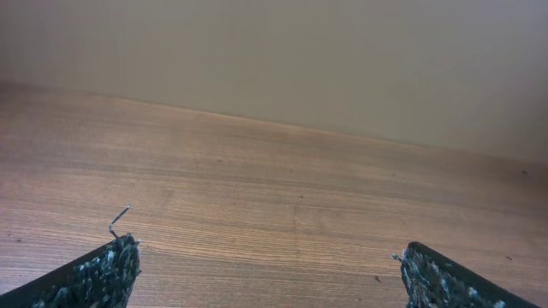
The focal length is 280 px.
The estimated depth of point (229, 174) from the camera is 16.9 inches.
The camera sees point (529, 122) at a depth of 26.3 inches.
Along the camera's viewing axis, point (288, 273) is 11.6 inches out.
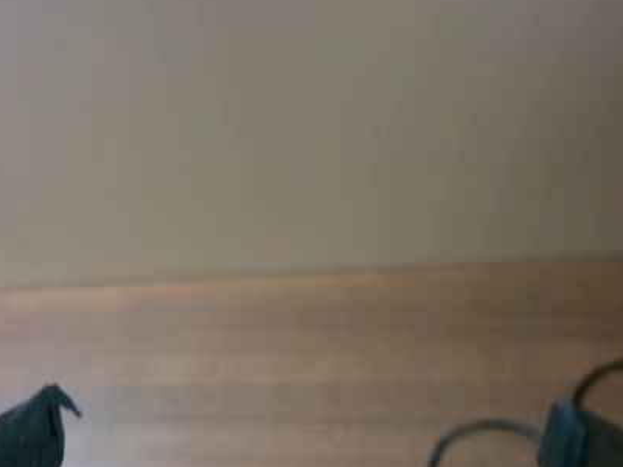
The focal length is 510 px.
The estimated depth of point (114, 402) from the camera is 22.2 inches.
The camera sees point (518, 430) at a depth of 18.5 inches.
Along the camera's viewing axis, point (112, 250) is 27.8 inches out.
